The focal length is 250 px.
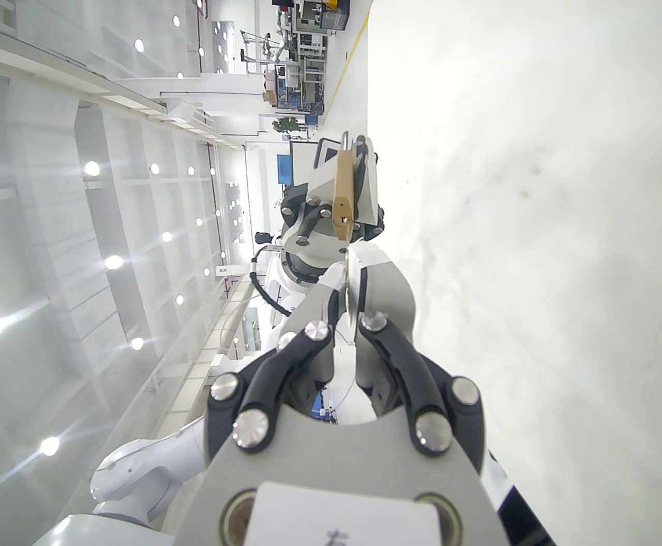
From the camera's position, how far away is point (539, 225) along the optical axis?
0.166 m

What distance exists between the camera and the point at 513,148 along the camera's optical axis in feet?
0.598

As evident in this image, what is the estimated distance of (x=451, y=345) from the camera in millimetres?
277

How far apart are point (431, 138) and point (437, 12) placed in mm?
135

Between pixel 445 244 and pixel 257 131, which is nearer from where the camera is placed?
pixel 445 244

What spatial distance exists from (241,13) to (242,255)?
4.790m

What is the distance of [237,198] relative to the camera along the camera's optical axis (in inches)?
217.89

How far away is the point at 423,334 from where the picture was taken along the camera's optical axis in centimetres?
34.2

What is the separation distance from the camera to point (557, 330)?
156 millimetres

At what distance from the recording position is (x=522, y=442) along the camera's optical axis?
0.186 meters

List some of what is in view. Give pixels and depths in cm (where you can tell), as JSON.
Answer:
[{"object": "flat silver key", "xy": [352, 289]}, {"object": "padlock", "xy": [342, 199], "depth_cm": 17.3}]

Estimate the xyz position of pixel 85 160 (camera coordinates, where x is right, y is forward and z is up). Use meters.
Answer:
(-2.853, 2.638, 1.095)

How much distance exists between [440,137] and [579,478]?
1.019 feet

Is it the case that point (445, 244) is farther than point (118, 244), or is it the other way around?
point (118, 244)

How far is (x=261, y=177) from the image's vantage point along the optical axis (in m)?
5.517

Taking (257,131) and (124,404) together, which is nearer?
(124,404)

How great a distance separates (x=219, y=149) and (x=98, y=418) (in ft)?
16.603

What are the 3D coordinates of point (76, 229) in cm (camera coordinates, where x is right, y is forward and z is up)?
(-283.1, 254.1, 29.2)
